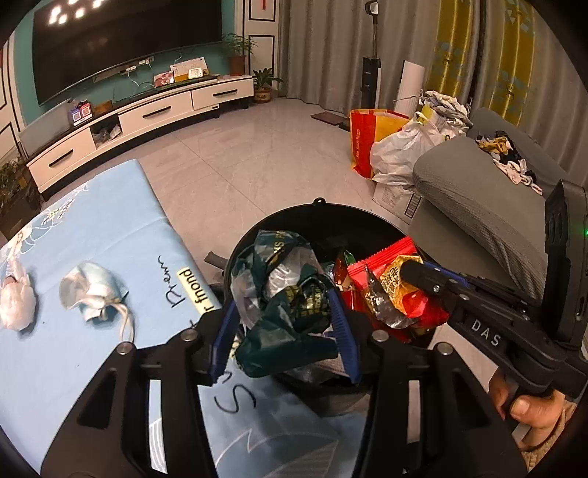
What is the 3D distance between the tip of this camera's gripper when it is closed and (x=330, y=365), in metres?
0.088

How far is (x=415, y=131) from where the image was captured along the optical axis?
68.6 cm

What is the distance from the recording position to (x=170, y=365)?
0.056m

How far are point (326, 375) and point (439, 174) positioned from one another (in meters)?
0.561

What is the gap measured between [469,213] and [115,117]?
2043 millimetres

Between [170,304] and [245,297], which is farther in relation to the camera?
[170,304]

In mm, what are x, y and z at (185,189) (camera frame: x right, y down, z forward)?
(-483, -228, 1016)

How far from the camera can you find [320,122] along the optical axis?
170.1 centimetres

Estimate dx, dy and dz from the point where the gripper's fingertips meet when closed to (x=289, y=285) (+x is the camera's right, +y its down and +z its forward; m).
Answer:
(0.002, -0.013, -0.032)

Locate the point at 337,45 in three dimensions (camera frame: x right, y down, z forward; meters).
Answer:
(0.476, -1.729, 1.458)

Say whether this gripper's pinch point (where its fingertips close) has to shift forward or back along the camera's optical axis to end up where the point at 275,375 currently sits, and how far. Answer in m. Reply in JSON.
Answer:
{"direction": "forward", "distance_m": 0.022}

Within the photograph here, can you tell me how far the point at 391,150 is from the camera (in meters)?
0.769

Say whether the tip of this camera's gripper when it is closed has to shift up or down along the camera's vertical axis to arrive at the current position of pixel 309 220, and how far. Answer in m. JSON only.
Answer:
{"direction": "up", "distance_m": 0.055}

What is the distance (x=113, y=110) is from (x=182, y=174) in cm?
86.4

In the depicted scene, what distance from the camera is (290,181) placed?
3.504ft

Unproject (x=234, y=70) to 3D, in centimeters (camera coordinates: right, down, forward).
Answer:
(-47.5, -156.5, 167.4)

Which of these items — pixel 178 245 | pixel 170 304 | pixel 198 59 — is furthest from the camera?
pixel 198 59

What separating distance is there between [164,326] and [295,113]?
2059mm

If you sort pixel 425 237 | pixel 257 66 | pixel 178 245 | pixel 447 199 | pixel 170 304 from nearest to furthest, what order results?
1. pixel 170 304
2. pixel 178 245
3. pixel 447 199
4. pixel 425 237
5. pixel 257 66

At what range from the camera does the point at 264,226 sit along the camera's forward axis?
0.840 ft

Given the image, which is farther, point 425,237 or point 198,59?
point 198,59

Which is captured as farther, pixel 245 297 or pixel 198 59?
pixel 198 59

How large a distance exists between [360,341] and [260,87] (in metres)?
2.471

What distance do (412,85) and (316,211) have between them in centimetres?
149.9

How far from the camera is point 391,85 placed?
4.437 feet

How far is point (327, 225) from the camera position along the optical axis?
29.2 cm

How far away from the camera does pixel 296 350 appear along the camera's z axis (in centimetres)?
8.3
